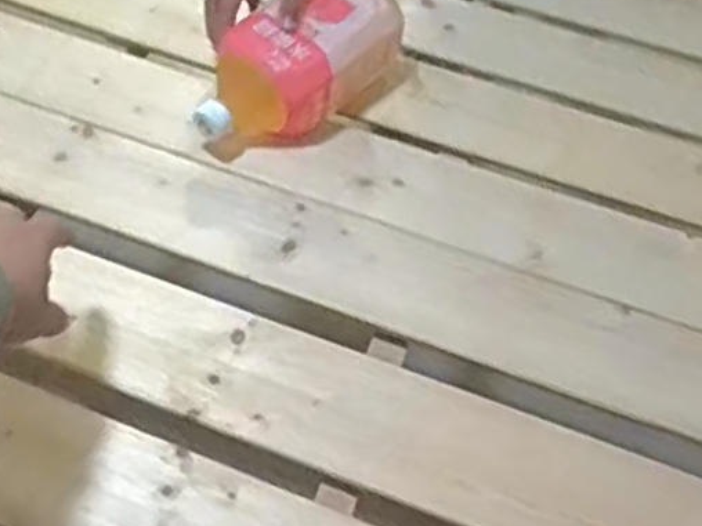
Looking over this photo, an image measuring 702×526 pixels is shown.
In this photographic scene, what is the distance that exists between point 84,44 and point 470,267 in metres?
0.396

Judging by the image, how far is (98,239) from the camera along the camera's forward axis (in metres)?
0.718

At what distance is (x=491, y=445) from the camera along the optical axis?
663 mm

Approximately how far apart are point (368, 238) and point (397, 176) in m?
0.073

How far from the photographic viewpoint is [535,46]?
0.949 m

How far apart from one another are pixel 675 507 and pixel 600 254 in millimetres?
213

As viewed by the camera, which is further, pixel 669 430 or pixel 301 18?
pixel 301 18

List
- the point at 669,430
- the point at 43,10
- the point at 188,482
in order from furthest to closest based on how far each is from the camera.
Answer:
the point at 43,10
the point at 669,430
the point at 188,482

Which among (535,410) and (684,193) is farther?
(684,193)

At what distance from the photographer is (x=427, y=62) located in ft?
2.961

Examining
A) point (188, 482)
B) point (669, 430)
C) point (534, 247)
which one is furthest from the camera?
point (534, 247)

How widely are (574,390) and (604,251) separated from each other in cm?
12.3

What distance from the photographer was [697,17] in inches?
40.63

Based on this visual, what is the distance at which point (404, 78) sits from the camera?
0.877 metres

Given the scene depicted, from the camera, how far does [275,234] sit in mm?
755

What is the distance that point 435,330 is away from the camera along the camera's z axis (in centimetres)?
74.1

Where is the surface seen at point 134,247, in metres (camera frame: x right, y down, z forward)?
(-0.162, -0.011, 0.724)

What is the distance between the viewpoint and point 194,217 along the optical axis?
751mm

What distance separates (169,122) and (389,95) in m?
0.193

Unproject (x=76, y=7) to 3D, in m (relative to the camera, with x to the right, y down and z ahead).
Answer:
(-0.253, -0.236, 0.877)

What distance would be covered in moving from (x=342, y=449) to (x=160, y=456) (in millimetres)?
118

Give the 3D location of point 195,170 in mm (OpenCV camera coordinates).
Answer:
(-126, -75, 784)
